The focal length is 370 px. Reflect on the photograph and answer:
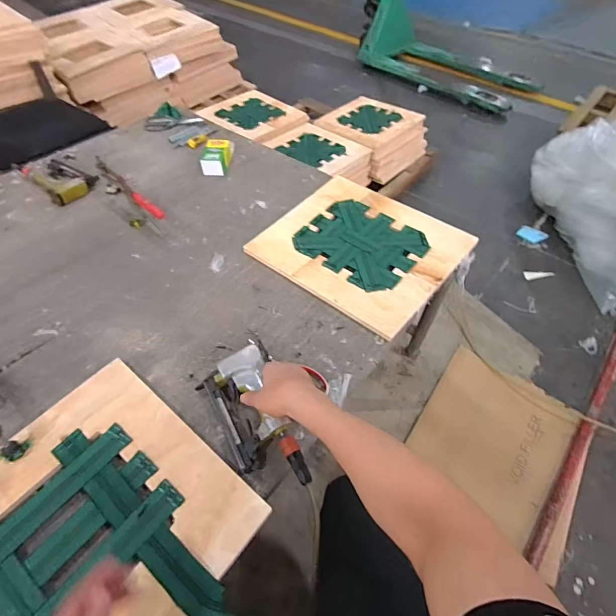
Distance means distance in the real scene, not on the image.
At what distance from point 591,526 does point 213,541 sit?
1.131 meters

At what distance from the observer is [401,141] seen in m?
1.825

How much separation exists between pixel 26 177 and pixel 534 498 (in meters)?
1.721

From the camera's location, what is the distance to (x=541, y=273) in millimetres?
1579

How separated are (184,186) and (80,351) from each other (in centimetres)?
57.4

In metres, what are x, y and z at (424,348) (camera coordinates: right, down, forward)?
(0.415, 0.144, 1.334)

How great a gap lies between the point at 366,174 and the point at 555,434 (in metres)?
1.312

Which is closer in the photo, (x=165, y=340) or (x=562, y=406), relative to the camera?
(x=165, y=340)

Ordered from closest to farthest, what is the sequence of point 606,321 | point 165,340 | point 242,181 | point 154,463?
point 154,463 → point 165,340 → point 242,181 → point 606,321

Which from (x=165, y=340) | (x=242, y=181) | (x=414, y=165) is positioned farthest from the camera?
(x=414, y=165)

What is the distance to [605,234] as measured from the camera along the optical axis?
155.1 centimetres

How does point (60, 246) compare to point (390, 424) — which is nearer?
point (60, 246)

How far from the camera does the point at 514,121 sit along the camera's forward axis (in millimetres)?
2278

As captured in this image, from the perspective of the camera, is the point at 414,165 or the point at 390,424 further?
the point at 414,165

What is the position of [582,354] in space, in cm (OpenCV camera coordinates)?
(99.1, 17.0, 135.2)

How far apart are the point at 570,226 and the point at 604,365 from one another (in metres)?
0.722

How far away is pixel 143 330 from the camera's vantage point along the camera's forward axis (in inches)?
30.09

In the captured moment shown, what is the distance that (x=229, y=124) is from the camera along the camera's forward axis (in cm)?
177.5

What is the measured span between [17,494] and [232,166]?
0.956 metres

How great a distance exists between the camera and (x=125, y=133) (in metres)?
1.269

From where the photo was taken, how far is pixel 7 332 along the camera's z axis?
2.513 feet

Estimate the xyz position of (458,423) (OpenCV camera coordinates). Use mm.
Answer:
(458, 352, 1135)

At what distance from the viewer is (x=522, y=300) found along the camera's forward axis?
151.1 centimetres
